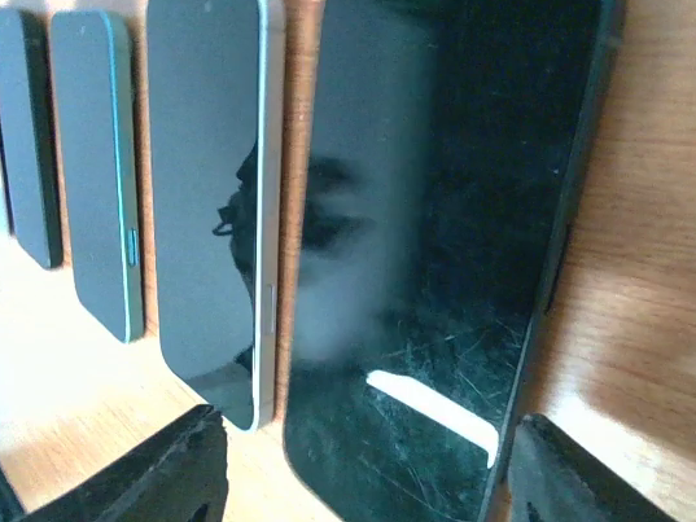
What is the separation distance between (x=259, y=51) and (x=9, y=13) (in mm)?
219

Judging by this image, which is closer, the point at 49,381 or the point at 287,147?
the point at 287,147

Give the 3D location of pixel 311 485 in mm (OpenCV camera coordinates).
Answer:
(-11, 68, 155)

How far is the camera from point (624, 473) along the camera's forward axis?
0.097 meters

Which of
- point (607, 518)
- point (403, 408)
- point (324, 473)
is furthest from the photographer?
point (324, 473)

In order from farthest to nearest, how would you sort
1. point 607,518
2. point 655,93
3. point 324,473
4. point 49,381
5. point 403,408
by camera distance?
point 49,381 > point 324,473 > point 403,408 > point 655,93 > point 607,518

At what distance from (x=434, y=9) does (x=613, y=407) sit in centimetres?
8.5

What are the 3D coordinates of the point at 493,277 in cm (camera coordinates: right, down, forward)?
(2.9, 0.3, 10.0)

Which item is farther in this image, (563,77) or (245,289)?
(245,289)

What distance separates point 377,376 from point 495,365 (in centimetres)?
3.4

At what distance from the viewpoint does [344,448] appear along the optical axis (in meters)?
0.141

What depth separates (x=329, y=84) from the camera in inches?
4.84

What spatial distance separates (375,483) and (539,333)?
65 mm

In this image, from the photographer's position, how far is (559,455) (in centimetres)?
7.8

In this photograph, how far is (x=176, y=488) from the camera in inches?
3.15

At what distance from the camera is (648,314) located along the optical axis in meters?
0.089

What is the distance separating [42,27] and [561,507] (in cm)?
32.2

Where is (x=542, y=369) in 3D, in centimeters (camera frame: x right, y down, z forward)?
(4.1, 2.3, 10.5)

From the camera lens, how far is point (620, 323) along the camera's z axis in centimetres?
9.3

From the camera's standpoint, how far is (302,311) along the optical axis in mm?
145

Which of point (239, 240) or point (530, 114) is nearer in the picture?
point (530, 114)

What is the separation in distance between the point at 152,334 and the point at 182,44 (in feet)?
0.443

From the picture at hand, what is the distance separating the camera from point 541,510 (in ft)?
0.282
